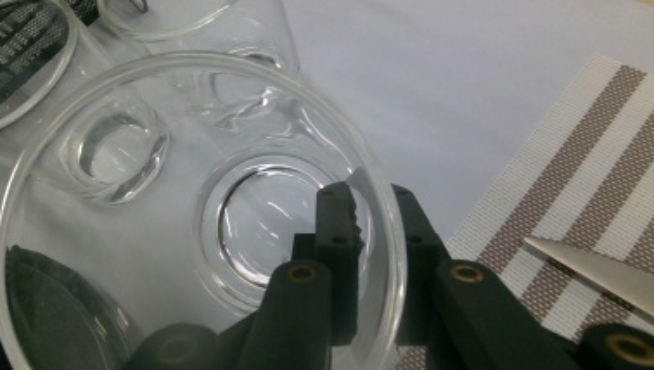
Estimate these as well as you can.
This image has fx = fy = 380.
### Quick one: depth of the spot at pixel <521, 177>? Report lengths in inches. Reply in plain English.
Relative to the camera, the spot at pixel <521, 177> sits at a depth of 6.9 in.

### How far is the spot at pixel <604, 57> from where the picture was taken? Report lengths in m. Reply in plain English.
The distance between the lens and the spot at pixel <604, 57> is 0.192 m.

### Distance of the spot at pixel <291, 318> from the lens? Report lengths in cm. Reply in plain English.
The depth of the spot at pixel <291, 318> is 6.0 cm.

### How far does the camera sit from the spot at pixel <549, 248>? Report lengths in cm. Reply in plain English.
The camera sees the spot at pixel <549, 248> at a depth of 16.0 cm.

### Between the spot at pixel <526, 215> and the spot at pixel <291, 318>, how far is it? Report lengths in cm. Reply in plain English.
The spot at pixel <291, 318> and the spot at pixel <526, 215> are 14.5 cm apart.

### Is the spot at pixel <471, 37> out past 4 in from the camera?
yes

